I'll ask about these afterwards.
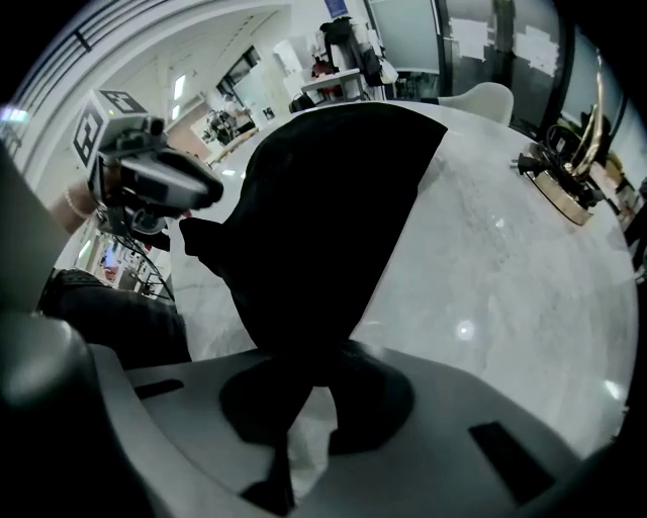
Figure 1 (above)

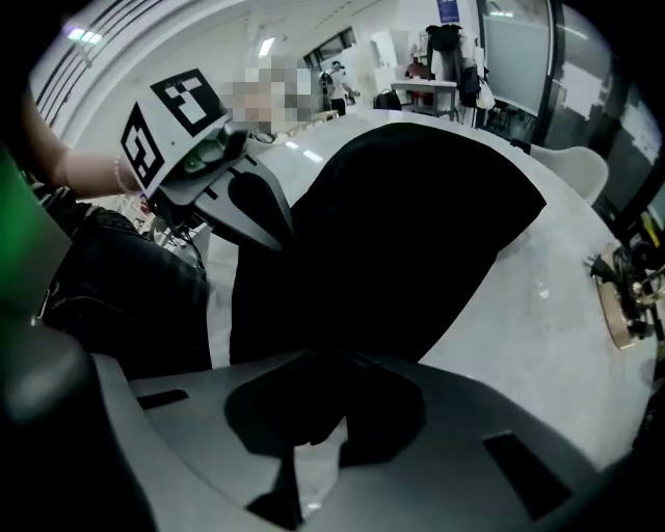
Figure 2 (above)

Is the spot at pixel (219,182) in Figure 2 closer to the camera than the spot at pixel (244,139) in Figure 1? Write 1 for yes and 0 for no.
1

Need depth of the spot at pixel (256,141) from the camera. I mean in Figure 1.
421 mm.

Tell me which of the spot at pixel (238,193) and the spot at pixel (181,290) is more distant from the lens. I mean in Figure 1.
The spot at pixel (238,193).

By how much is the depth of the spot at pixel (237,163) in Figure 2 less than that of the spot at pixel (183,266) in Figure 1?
114 mm.

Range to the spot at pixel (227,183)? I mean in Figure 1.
318 mm.

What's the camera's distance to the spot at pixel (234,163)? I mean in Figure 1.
388 mm.

